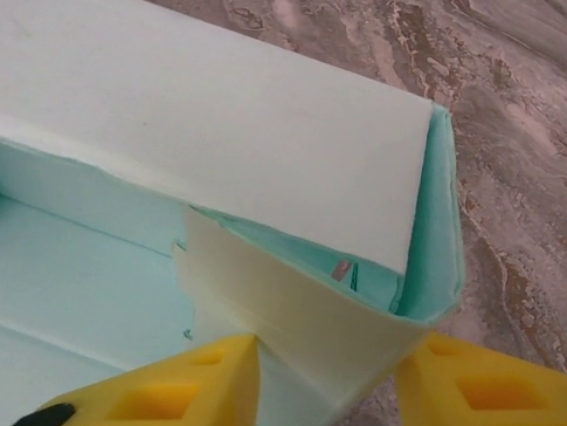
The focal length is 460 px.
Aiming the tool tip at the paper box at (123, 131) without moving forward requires 4 centimetres left and 5 centimetres up.
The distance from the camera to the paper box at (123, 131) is 8 centimetres.
